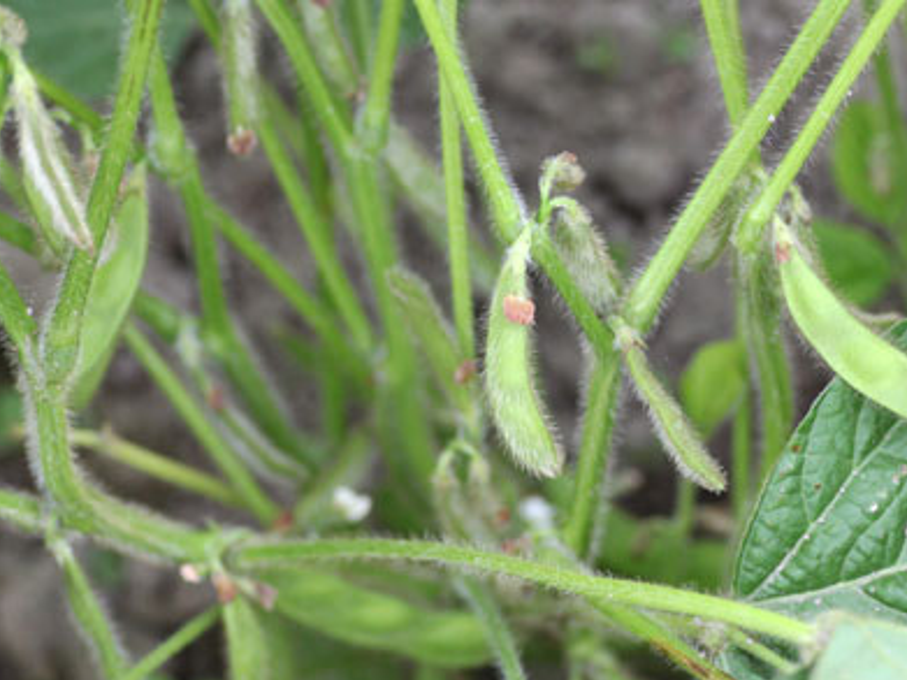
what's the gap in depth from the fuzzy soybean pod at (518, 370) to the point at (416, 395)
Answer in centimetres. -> Approx. 12.7 centimeters.
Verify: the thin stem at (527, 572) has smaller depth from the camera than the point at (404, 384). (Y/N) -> Y.
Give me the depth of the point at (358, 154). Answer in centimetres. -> Approx. 39.6 centimeters.
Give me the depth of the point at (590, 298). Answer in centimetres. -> Approx. 34.1 centimeters.
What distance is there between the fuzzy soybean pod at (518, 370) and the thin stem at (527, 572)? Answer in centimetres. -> Approx. 3.4 centimeters.
